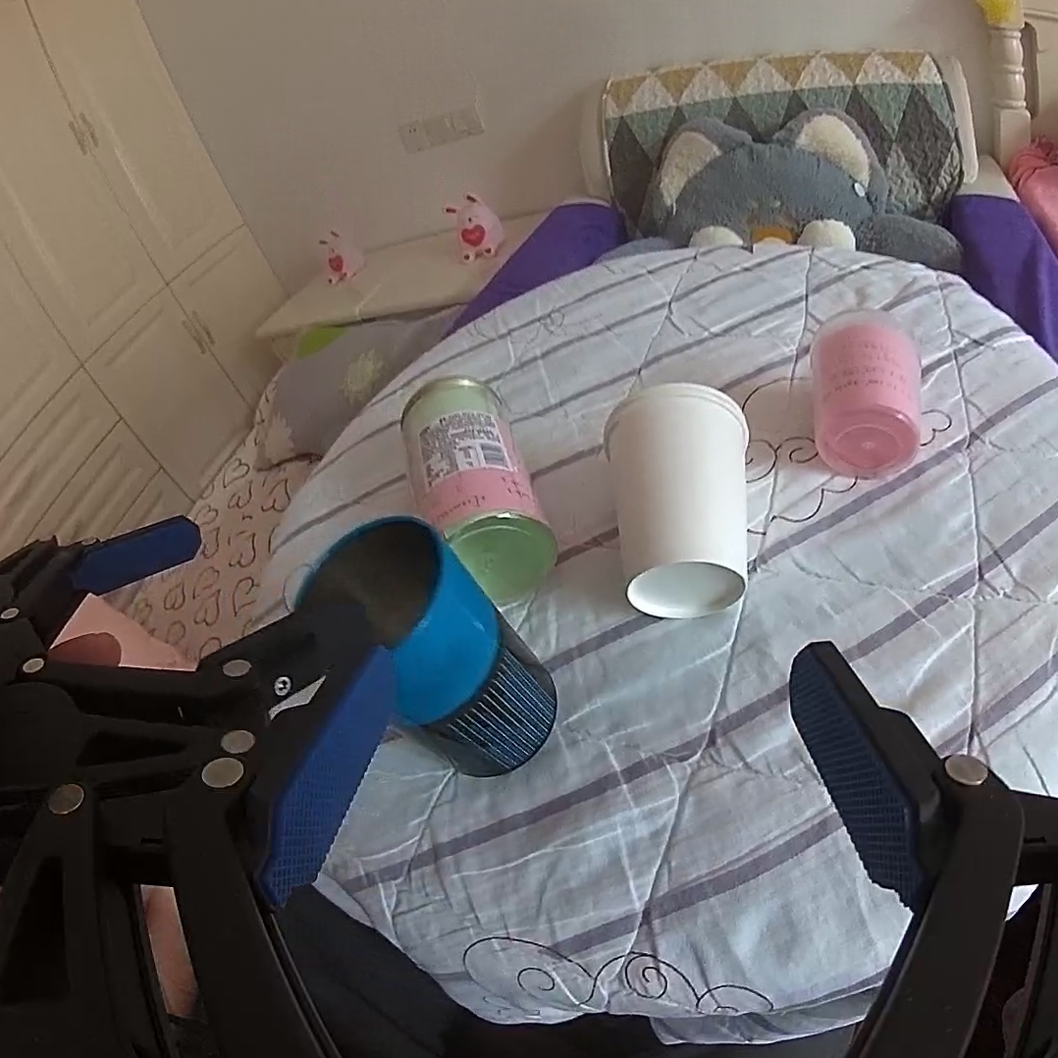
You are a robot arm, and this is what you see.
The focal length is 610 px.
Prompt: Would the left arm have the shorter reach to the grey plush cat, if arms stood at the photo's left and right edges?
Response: No

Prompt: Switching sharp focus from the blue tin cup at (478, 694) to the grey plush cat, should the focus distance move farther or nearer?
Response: Farther

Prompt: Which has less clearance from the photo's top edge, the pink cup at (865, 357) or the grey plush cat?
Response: The grey plush cat

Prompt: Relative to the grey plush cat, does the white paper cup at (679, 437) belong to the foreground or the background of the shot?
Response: The foreground

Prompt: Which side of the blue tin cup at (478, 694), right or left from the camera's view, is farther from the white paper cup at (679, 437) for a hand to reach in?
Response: Left

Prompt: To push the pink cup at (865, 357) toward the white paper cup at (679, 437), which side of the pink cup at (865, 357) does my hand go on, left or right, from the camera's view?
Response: Right

